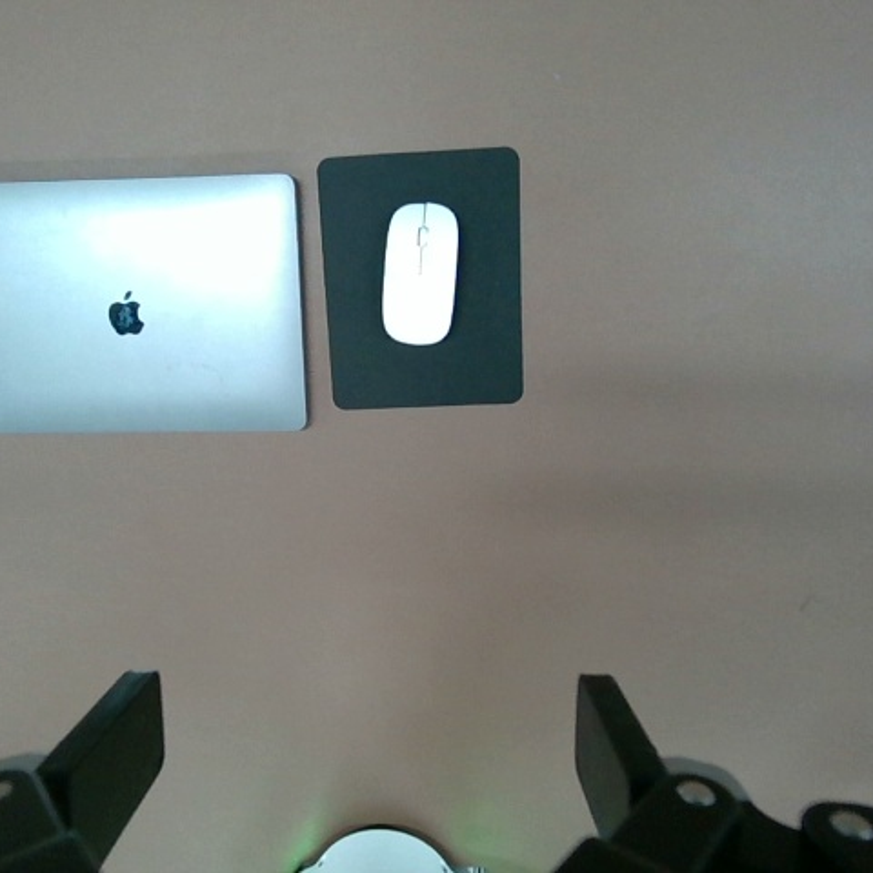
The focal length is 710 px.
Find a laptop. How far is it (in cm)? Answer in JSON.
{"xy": [122, 304], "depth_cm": 59.8}
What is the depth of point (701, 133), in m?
0.556
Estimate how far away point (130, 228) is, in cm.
58.4
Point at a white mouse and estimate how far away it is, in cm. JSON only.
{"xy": [421, 231], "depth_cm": 56.4}
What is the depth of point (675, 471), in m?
0.616
